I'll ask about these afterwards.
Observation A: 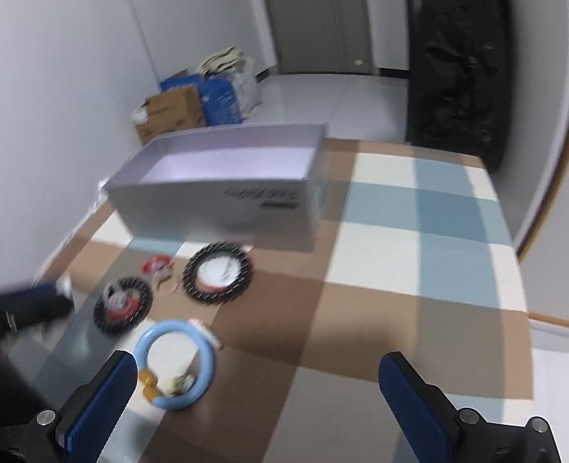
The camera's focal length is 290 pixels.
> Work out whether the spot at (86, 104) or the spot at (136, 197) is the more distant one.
the spot at (86, 104)
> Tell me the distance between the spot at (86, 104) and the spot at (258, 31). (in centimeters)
181.3 centimetres
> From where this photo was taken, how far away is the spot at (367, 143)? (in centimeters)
33.4 centimetres
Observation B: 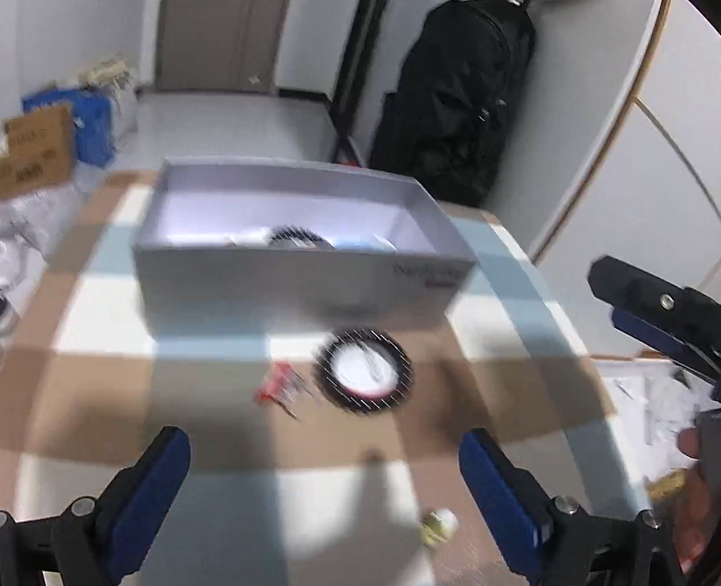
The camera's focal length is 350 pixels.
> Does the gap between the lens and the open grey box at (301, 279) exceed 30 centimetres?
no
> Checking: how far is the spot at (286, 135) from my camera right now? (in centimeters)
157.8 centimetres
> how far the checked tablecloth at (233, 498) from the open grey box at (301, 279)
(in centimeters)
10.6 centimetres
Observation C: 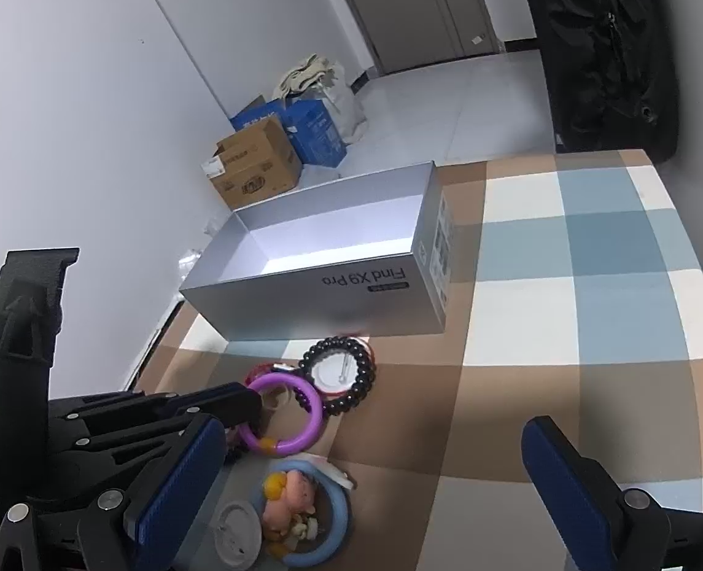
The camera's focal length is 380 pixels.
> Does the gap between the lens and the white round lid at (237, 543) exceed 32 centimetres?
no
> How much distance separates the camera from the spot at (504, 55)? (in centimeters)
188.0 centimetres
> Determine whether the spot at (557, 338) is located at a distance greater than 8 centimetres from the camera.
yes
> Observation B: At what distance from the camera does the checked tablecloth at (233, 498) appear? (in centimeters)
12.1 centimetres
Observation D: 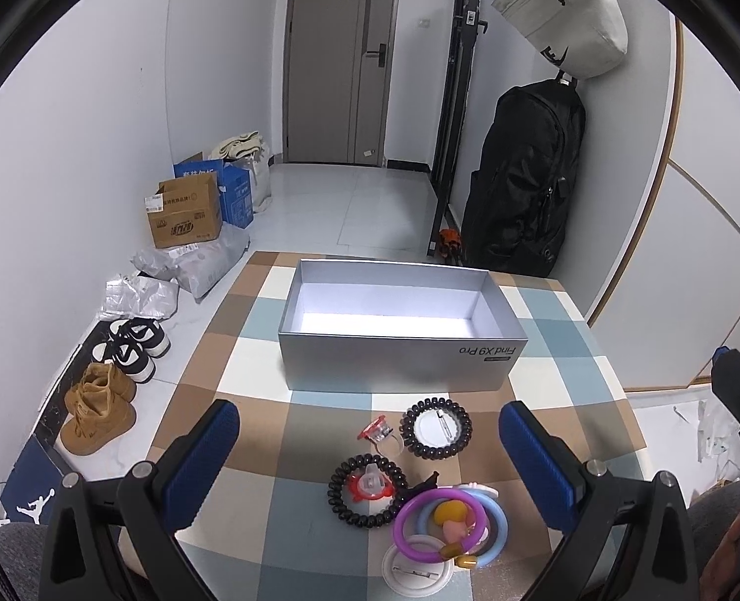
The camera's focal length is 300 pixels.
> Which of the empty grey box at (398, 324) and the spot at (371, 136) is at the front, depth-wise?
the empty grey box at (398, 324)
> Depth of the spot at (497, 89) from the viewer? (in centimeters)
83.8 centimetres
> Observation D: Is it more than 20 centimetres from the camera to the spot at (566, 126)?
yes
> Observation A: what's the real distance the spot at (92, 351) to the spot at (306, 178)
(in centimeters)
19.4 centimetres
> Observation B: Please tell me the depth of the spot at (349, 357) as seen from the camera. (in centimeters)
19.3 centimetres
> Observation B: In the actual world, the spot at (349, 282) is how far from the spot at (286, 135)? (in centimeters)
163.7 centimetres
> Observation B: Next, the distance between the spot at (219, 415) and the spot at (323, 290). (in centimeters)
8.0 centimetres
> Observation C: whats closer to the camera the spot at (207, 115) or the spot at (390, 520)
the spot at (390, 520)
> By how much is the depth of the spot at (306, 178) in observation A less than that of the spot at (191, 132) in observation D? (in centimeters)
91.1 centimetres
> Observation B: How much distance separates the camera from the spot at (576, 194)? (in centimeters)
41.6 centimetres
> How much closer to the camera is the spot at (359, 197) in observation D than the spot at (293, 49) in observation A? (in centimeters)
42.7 centimetres
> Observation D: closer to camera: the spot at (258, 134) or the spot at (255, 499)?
the spot at (255, 499)
